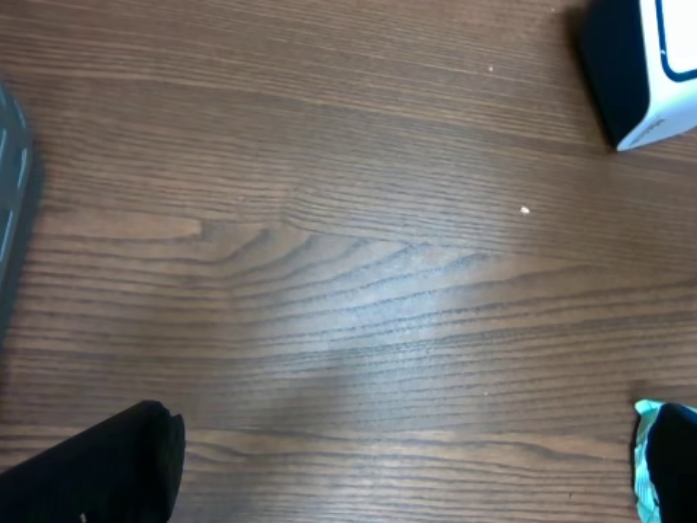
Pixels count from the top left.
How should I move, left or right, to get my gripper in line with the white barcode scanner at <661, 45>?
right
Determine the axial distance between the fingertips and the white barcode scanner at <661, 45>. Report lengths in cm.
about 26.3 centimetres
